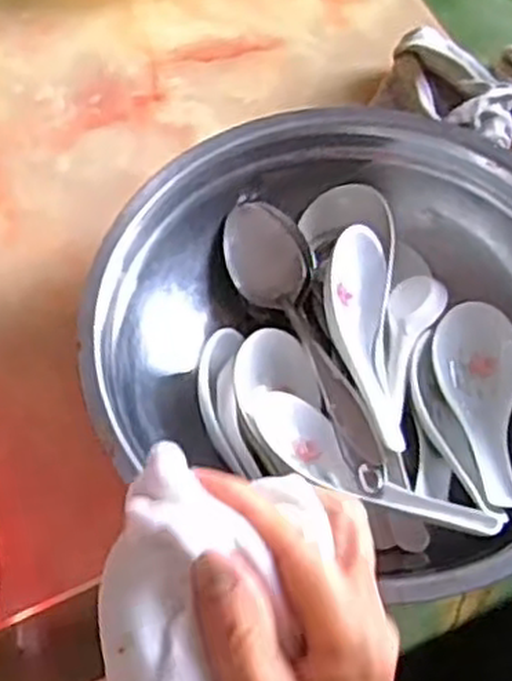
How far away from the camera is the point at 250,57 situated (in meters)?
0.588

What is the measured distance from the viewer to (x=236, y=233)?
1.554 ft

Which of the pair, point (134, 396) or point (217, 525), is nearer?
point (217, 525)

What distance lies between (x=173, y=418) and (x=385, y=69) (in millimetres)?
276

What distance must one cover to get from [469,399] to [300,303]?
104 mm

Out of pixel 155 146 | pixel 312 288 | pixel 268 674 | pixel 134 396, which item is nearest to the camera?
pixel 268 674

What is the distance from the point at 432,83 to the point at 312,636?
395 mm

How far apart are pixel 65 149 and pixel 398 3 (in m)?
0.246

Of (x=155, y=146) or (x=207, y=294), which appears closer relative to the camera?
(x=207, y=294)

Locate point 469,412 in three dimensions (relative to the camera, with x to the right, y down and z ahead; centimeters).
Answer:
(11.2, 3.8, 43.6)

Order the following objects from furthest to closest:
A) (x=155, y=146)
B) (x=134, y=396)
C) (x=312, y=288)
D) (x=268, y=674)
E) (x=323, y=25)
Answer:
1. (x=323, y=25)
2. (x=155, y=146)
3. (x=312, y=288)
4. (x=134, y=396)
5. (x=268, y=674)

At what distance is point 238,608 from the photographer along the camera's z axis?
9.99 inches

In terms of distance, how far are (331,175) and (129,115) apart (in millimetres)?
144

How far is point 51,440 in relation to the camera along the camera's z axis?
0.450m

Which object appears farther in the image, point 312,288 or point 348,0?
point 348,0

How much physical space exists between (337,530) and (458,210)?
248mm

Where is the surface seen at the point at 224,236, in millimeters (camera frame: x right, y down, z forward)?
(-17, -55, 478)

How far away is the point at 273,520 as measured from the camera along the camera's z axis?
271mm

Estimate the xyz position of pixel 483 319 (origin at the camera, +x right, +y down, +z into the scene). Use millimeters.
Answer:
(124, -10, 462)

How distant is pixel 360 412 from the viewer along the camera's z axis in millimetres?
418

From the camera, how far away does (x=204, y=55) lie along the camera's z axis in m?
0.588

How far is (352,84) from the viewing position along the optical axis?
569 millimetres

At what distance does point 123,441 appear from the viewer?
15.11 inches
